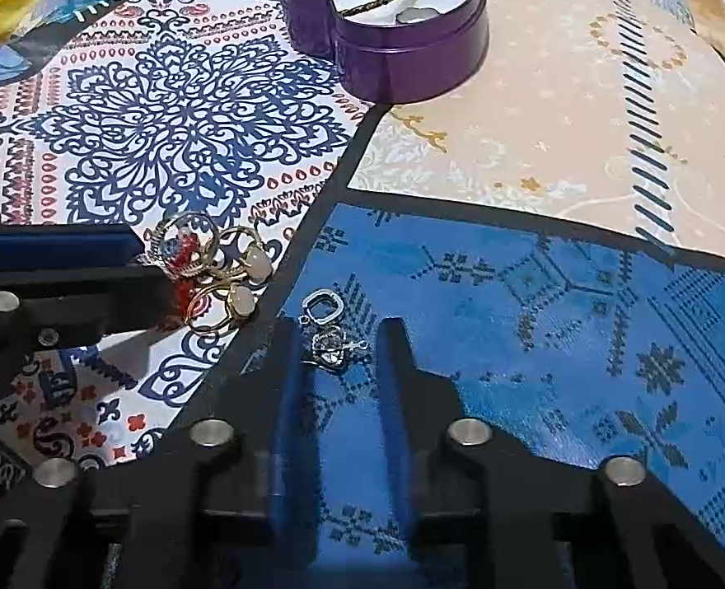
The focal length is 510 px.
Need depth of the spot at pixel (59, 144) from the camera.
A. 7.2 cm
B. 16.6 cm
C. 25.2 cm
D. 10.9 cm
B
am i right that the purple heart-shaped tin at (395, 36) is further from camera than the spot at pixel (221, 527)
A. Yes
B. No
A
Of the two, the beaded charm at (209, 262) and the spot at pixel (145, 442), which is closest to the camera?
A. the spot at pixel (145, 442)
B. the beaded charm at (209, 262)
A
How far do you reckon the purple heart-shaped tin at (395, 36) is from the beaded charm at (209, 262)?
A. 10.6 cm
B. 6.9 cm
A
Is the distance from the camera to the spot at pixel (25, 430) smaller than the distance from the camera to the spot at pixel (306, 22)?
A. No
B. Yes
B
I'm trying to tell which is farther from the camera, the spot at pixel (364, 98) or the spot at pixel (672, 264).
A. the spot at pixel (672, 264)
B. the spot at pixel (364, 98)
B
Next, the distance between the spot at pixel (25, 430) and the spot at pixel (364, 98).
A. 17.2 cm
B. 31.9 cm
A
